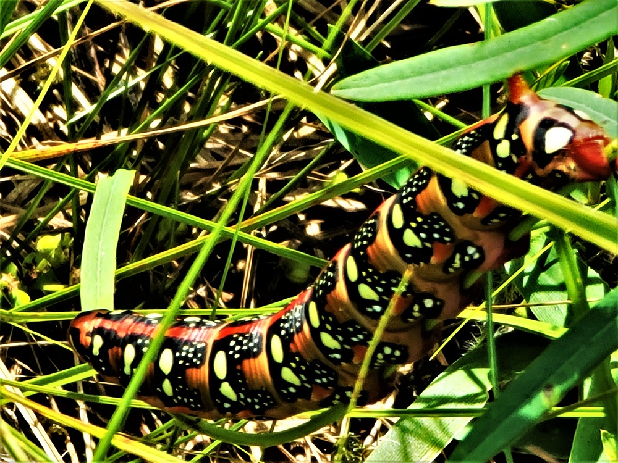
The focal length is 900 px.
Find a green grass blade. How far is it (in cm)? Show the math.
Pixel: (103, 240)
Edges: (92, 309), (119, 170)
Apparent span = √((119 - 92)² + (309 - 170)²) = 142 px
Real span ≈ 1.8 cm
Distance from the camera = focal length · real span / apparent span = 900 · 1.8 / 142 = 11.4 cm
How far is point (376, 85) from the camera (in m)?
0.08
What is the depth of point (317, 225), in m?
0.15
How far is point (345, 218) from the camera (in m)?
0.15
